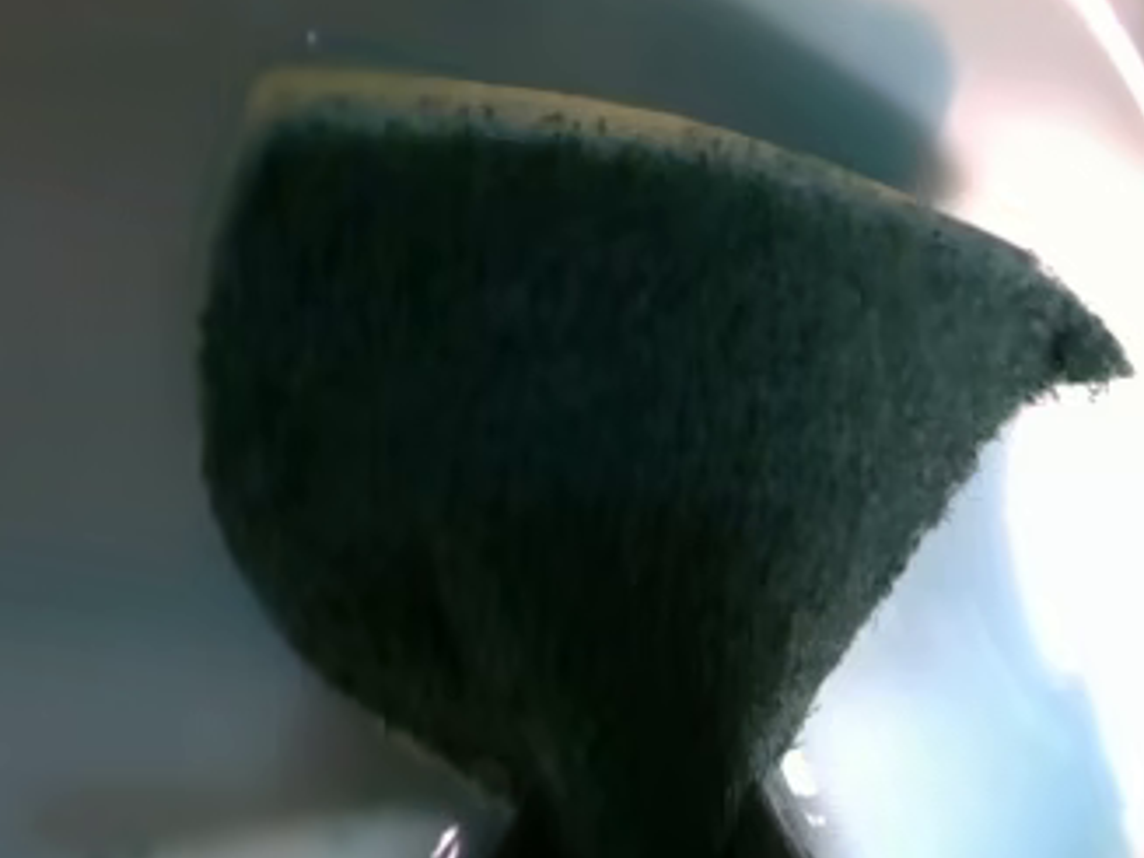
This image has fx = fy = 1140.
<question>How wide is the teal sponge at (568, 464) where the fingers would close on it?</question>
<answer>about 5.5 cm</answer>
